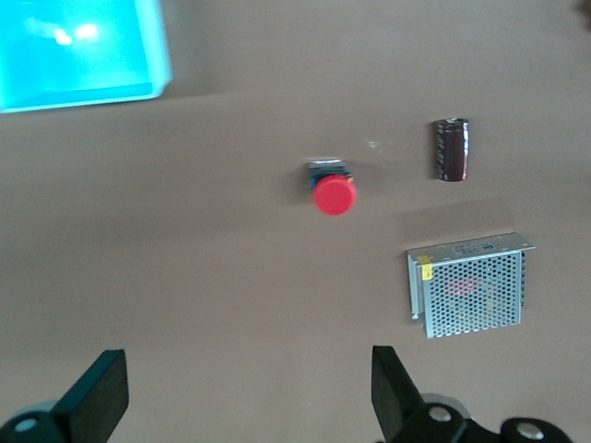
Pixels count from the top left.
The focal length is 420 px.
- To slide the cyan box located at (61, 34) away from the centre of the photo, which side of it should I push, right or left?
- right
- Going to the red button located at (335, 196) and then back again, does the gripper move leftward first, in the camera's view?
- no
